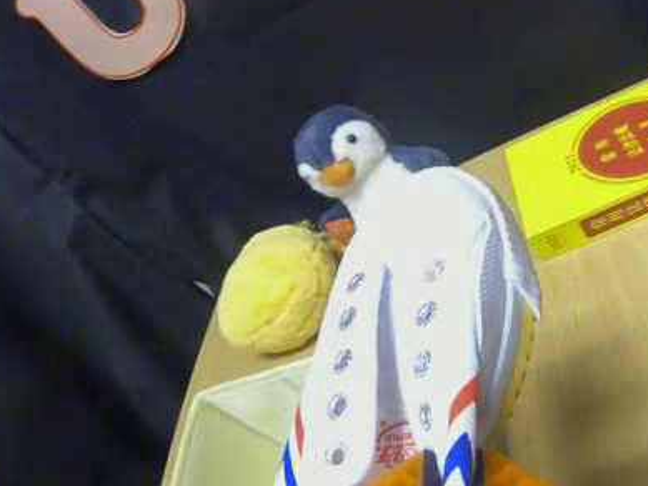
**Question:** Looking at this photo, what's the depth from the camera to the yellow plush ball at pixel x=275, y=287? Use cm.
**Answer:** 61.2 centimetres.

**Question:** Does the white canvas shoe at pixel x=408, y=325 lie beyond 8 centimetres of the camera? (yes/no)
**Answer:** Yes.

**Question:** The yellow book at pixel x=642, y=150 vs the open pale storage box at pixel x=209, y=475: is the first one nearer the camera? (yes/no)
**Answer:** No.

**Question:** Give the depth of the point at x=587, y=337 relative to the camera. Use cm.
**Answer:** 40.1 centimetres.

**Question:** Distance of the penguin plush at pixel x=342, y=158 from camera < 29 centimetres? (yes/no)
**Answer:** No.

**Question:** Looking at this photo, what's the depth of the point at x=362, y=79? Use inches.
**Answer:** 30.5 inches.

